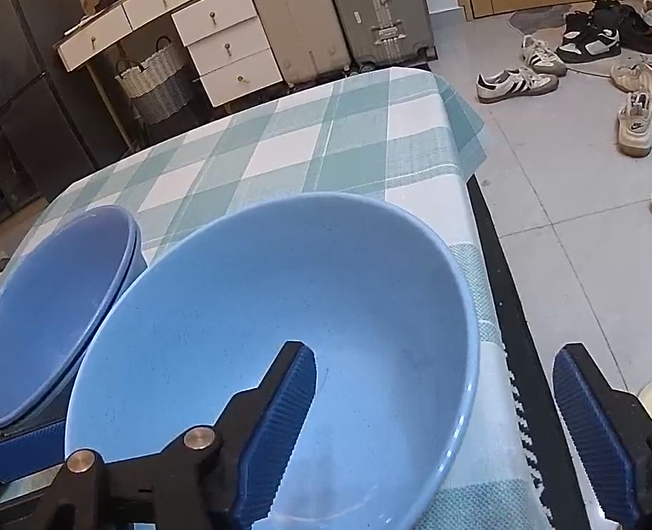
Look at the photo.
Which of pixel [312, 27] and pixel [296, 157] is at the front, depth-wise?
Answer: pixel [296, 157]
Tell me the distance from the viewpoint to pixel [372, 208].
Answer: about 8.1 inches
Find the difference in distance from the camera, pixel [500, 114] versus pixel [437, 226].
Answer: about 40.8 inches
